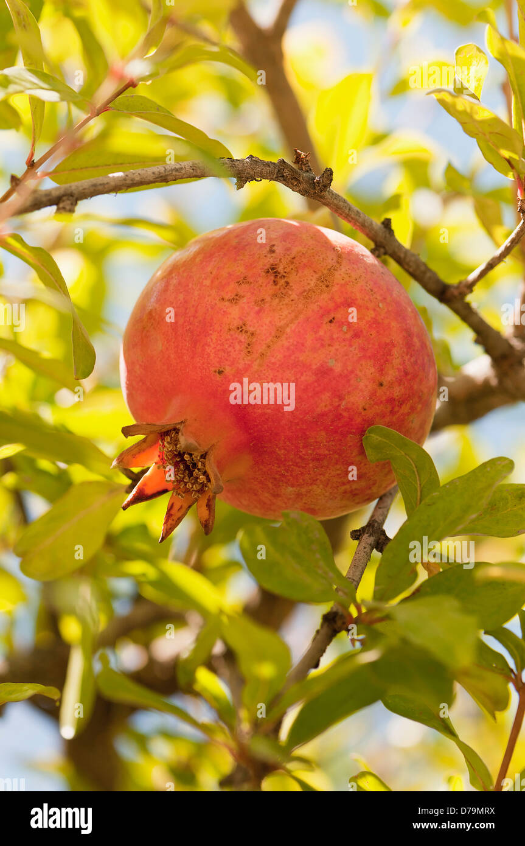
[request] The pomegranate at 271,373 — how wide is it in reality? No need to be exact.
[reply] 0.09 m, roughly.
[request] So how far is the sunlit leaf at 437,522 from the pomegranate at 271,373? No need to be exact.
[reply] Looks like 0.06 m.
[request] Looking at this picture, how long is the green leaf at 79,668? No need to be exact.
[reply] Probably 0.05 m.
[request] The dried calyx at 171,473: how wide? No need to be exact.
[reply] Roughly 0.03 m.
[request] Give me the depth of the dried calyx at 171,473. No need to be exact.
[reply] That's 0.30 m.
